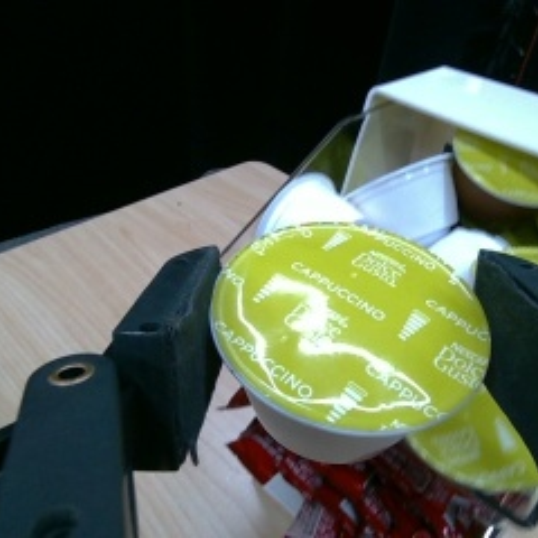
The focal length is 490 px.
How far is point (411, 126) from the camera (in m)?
0.24
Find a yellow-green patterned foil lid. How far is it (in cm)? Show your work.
Location: (350, 328)
Endpoints: (210, 318), (488, 337)
Size in the image = √((488 − 210)² + (337 − 318)²) = 279 px
Physical size ≈ 5.0 cm
Distance = focal length × physical size ÷ size in the image = 490 × 5.0 ÷ 279 = 8.8 cm
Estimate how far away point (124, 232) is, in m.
0.53
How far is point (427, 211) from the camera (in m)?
0.20
